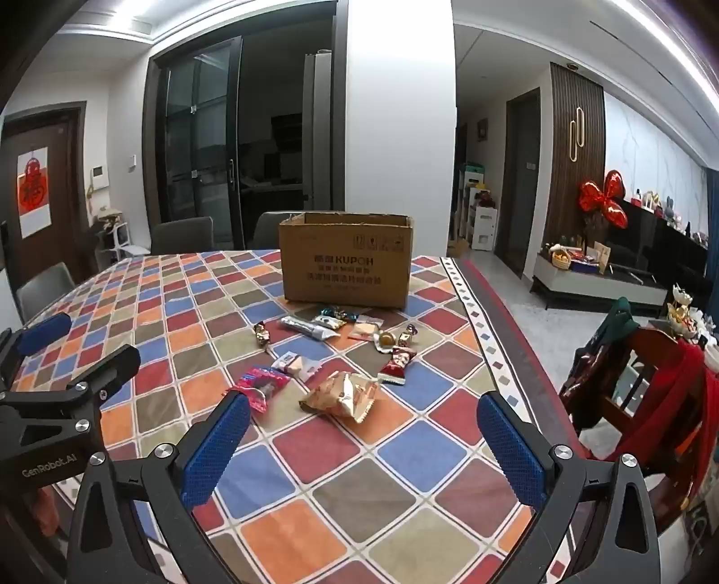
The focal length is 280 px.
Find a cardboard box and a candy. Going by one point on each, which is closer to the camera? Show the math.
Cardboard box: pixel (338, 258), depth ≈ 46.5 cm
Candy: pixel (393, 372), depth ≈ 33.9 cm
Compare the depths: 33.9 < 46.5
Answer: candy
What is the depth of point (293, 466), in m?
0.229
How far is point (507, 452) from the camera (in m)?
0.078
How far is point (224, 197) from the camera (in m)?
1.593
